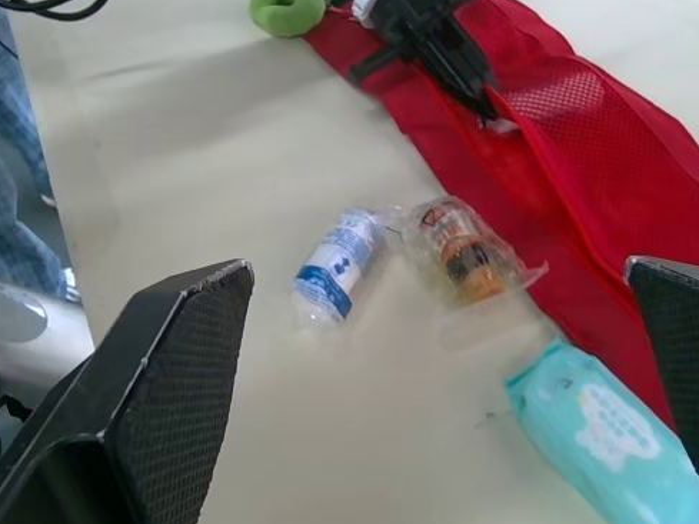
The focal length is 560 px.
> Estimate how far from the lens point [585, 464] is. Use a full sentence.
The distance between the lens and point [585, 464] is 9.2 inches.
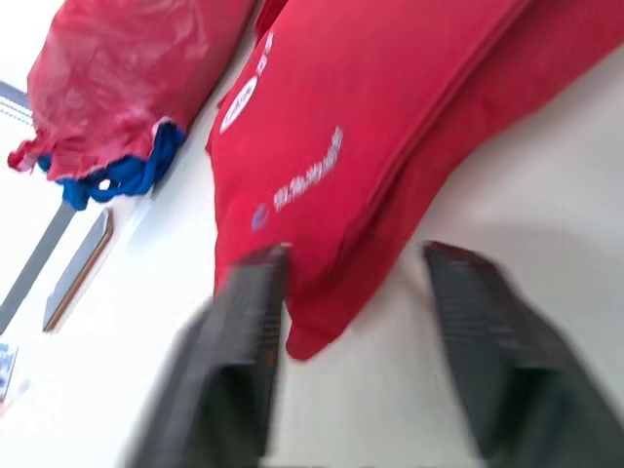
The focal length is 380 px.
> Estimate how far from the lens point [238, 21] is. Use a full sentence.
The distance between the lens and point [238, 21] is 12.8 inches.
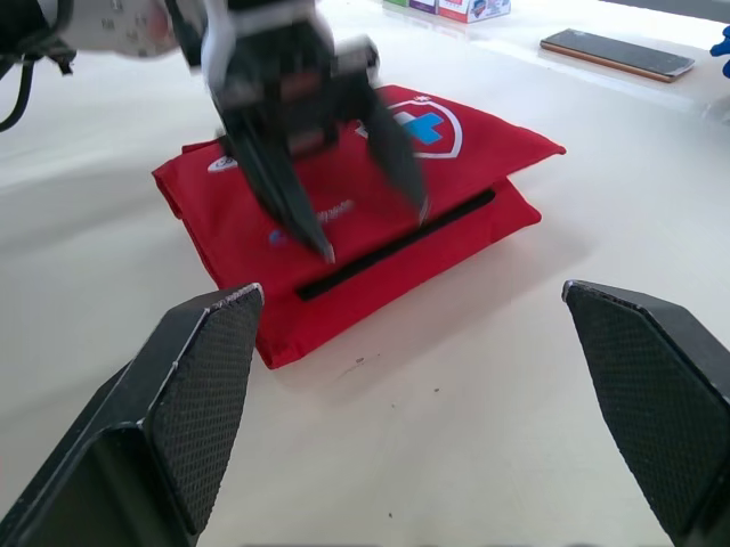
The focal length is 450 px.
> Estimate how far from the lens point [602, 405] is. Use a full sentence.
The distance between the lens and point [602, 405] is 3.4 inches.
